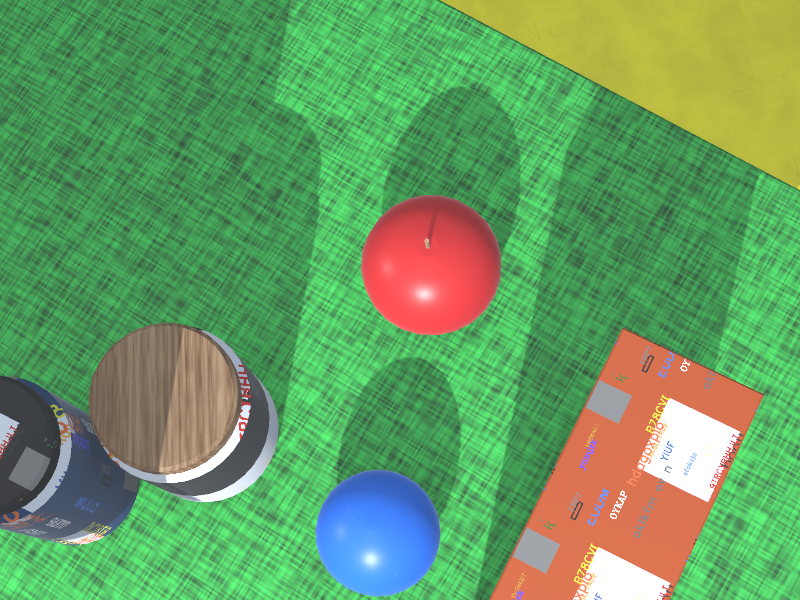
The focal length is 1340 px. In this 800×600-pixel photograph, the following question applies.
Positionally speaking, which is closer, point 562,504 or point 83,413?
point 562,504

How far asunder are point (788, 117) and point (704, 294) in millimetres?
877

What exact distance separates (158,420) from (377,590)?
0.480ft

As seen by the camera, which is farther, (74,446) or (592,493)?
(74,446)

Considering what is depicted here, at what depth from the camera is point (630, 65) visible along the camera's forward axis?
5.265ft

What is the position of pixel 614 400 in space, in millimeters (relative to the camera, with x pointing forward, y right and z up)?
(549, 88, -41)

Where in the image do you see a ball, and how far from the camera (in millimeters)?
[378,533], 683 millimeters

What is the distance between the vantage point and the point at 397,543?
2.245ft

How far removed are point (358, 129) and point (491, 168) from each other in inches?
3.33

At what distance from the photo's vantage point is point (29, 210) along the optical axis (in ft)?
2.670

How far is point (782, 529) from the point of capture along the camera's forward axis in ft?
2.407

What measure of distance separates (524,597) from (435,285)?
0.223 meters

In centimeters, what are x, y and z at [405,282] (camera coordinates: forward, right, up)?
(71.5, 0.3, 0.9)

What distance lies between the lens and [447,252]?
28.09 inches

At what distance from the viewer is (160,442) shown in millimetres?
655

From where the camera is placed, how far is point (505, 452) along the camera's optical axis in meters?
0.755

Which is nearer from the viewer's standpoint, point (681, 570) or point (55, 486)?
point (681, 570)

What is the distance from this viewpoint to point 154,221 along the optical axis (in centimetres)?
80.6
